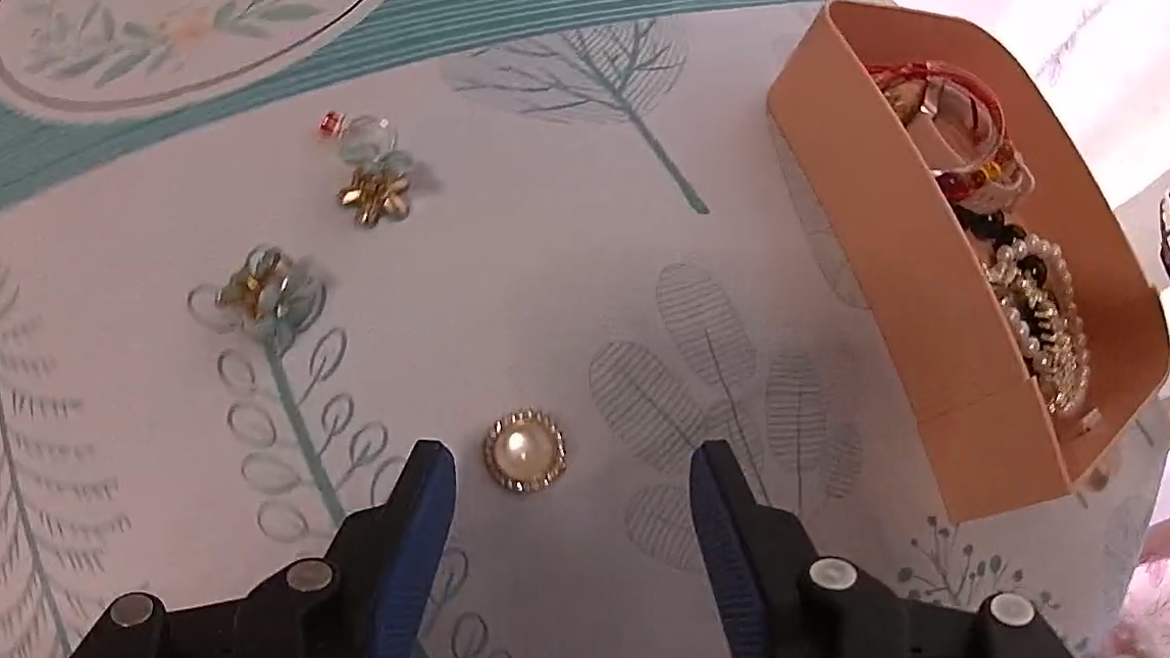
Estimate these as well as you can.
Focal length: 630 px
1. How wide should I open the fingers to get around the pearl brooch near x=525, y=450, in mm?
around 21 millimetres
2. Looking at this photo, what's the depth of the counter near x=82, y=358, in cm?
around 12.9 centimetres
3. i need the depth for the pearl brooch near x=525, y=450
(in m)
around 0.149 metres
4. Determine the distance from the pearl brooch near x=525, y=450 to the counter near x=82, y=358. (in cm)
around 12.3 centimetres
